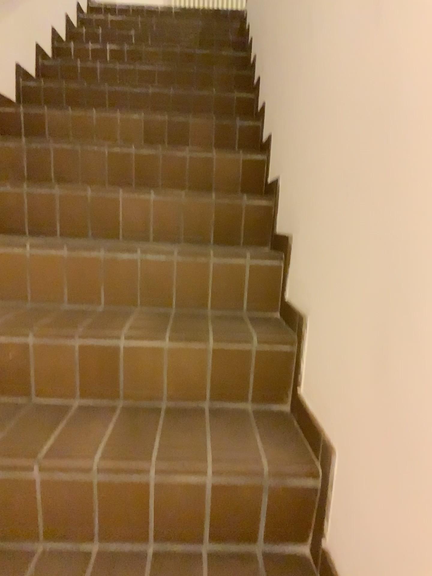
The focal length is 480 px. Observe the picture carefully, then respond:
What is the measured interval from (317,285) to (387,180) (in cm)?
39

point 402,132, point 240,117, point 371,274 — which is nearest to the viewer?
point 402,132

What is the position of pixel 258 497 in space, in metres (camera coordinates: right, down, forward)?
(0.08, 0.41, 0.91)

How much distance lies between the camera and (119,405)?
3.69 ft

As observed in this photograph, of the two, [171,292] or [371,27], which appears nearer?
[371,27]

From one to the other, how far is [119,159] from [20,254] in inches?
27.1

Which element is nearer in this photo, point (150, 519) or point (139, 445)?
point (150, 519)

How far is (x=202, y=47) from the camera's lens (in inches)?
118

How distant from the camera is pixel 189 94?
2.39 metres

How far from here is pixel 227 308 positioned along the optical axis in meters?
1.40

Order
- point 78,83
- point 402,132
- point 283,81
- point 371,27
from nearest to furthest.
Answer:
point 402,132
point 371,27
point 283,81
point 78,83

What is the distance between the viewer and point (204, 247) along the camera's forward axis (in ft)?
5.01

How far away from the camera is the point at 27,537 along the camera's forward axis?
89 centimetres

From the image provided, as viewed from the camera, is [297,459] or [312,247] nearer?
[297,459]

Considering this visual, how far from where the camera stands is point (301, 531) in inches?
37.1

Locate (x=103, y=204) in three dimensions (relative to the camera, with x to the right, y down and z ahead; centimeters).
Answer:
(-39, -27, 166)

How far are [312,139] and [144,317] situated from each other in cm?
61

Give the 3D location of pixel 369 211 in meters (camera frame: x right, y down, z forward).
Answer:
(0.24, -0.11, 0.75)

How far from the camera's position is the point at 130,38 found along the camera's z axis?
305cm

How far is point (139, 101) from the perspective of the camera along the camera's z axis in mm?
2291

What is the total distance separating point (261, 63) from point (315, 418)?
188 centimetres

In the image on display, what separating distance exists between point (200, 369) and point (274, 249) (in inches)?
18.2

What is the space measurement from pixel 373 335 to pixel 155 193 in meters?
1.16
